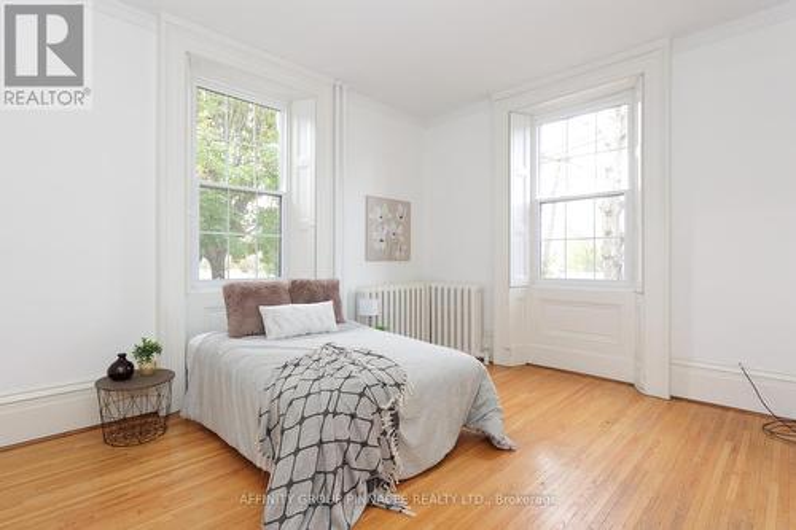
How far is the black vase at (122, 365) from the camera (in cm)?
244.1
